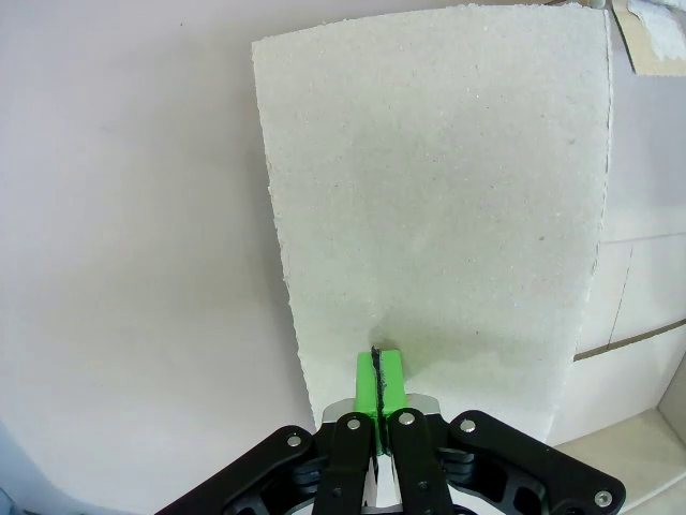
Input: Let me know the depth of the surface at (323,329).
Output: 151 millimeters
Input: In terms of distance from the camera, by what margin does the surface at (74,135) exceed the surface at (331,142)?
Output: 57 millimeters
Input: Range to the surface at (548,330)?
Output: 125 millimeters
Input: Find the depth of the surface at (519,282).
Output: 121 millimeters
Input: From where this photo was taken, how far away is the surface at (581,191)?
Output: 106 millimeters
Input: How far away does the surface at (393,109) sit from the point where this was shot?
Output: 110 millimeters
